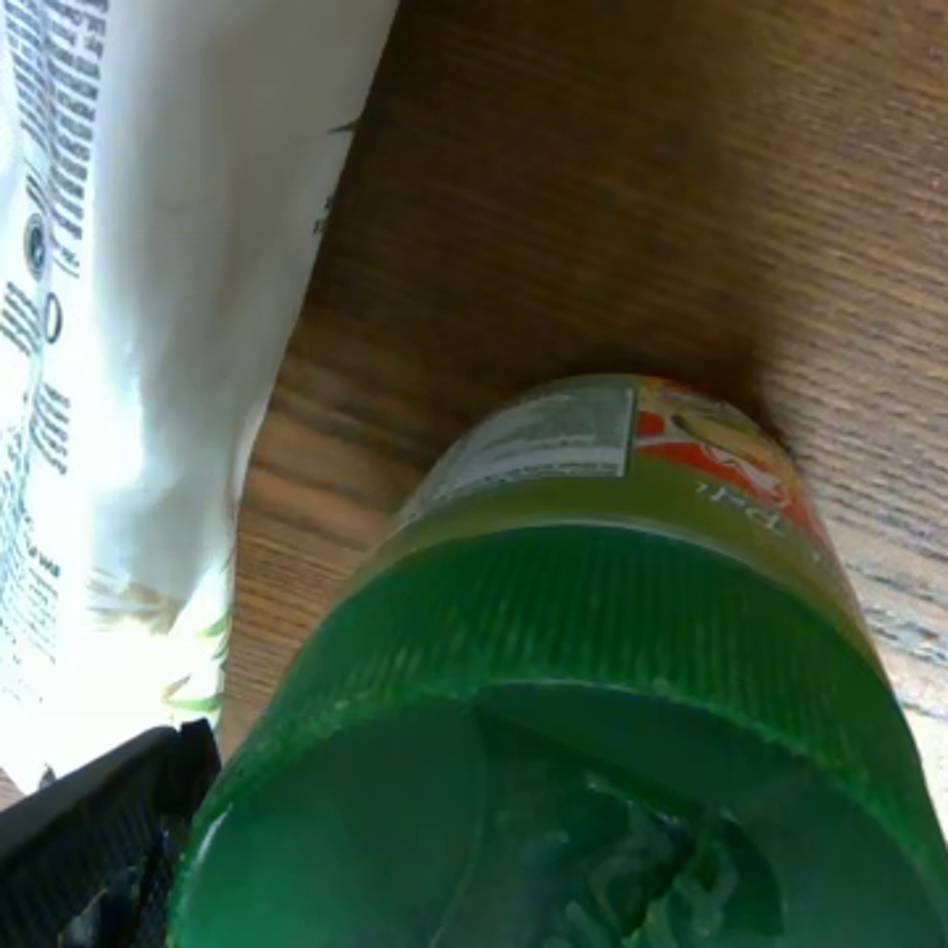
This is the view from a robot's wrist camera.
Shift needed to aim at the green-lidded jar at (609, 657), excluding any forward motion? No need to be exact. Translate 0.00 m to the right and 0.04 m up.
